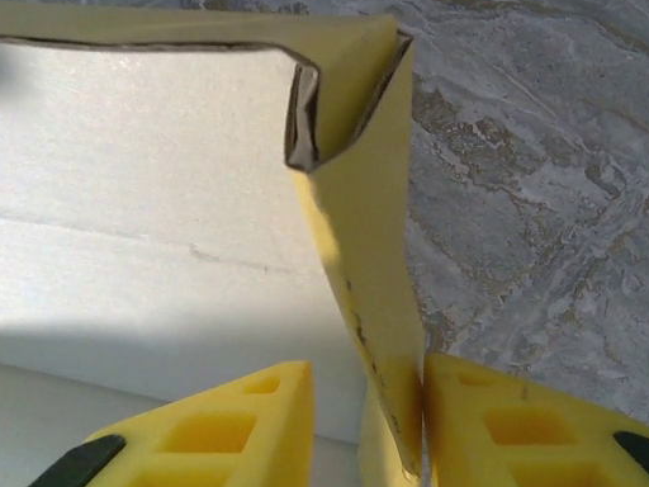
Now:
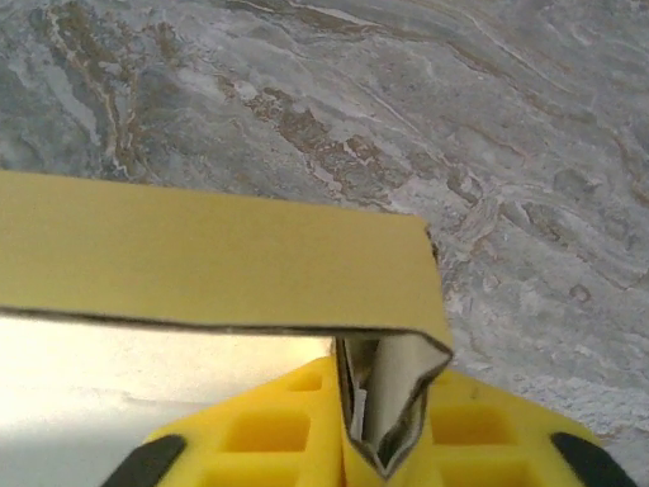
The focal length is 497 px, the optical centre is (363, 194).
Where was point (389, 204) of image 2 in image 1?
[519, 191]
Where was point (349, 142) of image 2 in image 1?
[478, 124]
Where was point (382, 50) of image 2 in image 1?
[518, 27]
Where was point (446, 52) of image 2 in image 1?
[591, 29]
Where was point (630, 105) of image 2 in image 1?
out of view
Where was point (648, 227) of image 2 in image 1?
out of view
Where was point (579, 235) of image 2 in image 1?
out of view
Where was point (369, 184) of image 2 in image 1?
[498, 169]
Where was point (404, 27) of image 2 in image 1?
[545, 2]
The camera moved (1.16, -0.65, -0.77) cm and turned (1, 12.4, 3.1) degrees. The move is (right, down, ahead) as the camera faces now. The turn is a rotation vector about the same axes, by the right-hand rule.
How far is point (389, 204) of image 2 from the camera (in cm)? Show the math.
Same point in image 1: (519, 191)
Lens distortion: small
Without the rotation = (519, 191) rotated by (-1, -12.4, -3.1) degrees = (407, 194)
Disparity in x = 407 − 389 = 18 px
Pixels from centre = 407 − 363 = 44 px
Depth = (focal length × move right − pixels from centre × move ahead) ÷ disparity = (497 × 1.16 − 44 × (-0.77)) ÷ 18 = (576.52 − (-33.88)) ÷ 18 = 610.4 ÷ 18 = 33.9 cm
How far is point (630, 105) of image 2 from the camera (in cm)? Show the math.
Same point in image 1: out of view, so can't triangulate
Depth by eye ≈ 38.0 cm
